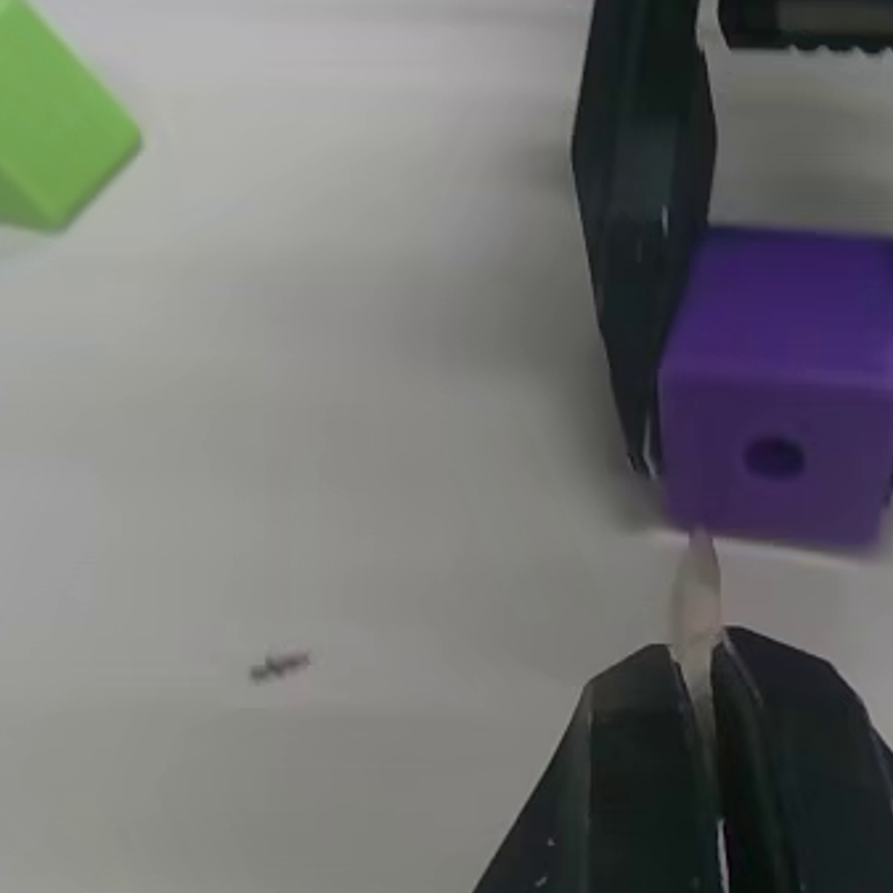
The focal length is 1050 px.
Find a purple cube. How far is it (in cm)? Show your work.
Pixel: (785, 422)
Edges: (771, 541), (797, 232)
Span in pixels = √((797 − 771)² + (541 − 232)²) = 310 px
Actual span ≈ 3.9 cm
Distance = focal length × actual span ÷ span in pixels = 1050 × 3.9 ÷ 310 = 13.2 cm
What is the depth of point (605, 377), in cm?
16.0
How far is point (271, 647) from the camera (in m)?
0.137
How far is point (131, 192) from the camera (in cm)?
19.9
